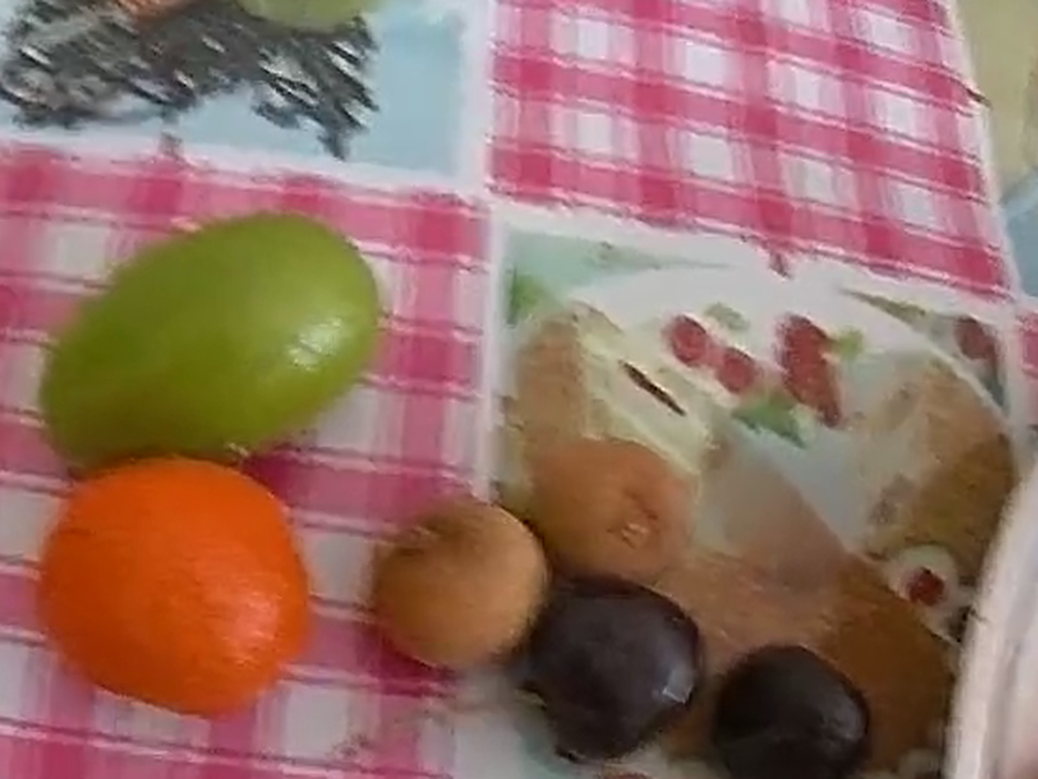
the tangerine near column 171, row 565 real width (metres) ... 0.038
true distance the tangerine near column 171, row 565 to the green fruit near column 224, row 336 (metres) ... 0.037
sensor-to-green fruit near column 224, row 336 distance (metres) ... 0.170
